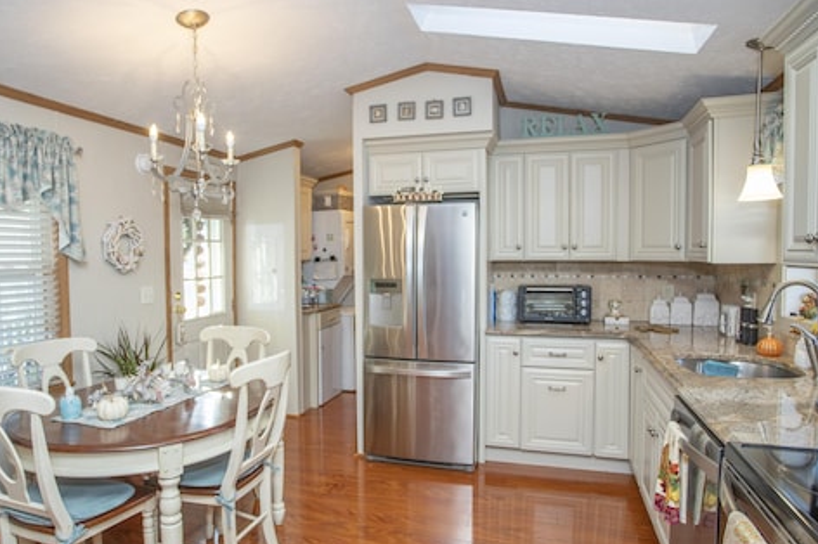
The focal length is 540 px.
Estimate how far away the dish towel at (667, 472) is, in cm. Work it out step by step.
Opposite edges: (671, 420), (667, 519)
Physical size ~ 34.7 cm
Size in pixels = sqrt((671 - 667)**2 + (519 - 420)**2) = 99 px
Distance = focal length * physical size / size in pixels = 540 * 34.7 / 99 = 189.3 cm
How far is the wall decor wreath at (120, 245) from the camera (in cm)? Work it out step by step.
Opposite edges: (123, 217), (122, 275)
Physical size ~ 38.1 cm
Size in pixels = sqrt((123 - 122)**2 + (275 - 217)**2) = 58 px
Distance = focal length * physical size / size in pixels = 540 * 38.1 / 58 = 354.7 cm
